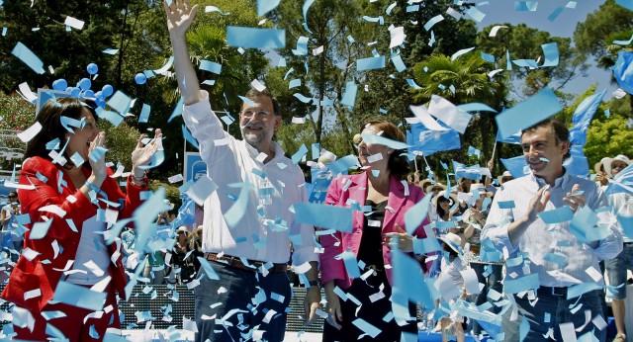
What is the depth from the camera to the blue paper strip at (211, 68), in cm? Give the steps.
Opposite edges: (199, 63), (221, 69)
True span across the line of sight ≈ 11.5 cm
Apparent span = √((221 − 199)² + (69 − 63)²) = 23 px
Focal length ≈ 730 px
Depth = focal length × true span ÷ apparent span = 730 × 11.5 ÷ 23 = 365.0 cm
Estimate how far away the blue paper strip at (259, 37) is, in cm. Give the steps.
Opposite edges: (226, 36), (285, 40)
True span across the line of sight ≈ 25.4 cm
Apparent span = √((285 − 226)² + (40 − 36)²) = 59 px
Depth = focal length × true span ÷ apparent span = 730 × 25.4 ÷ 59 = 314.3 cm
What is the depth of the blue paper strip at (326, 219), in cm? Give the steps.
Opposite edges: (293, 212), (352, 220)
True span across the line of sight ≈ 26.5 cm
Apparent span = √((352 − 293)² + (220 − 212)²) = 60 px
Depth = focal length × true span ÷ apparent span = 730 × 26.5 ÷ 60 = 322.4 cm
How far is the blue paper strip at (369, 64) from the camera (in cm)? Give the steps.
Opposite edges: (356, 65), (385, 61)
True span across the line of sight ≈ 14.3 cm
Apparent span = √((385 − 356)² + (65 − 61)²) = 29 px
Depth = focal length × true span ÷ apparent span = 730 × 14.3 ÷ 29 = 360.0 cm
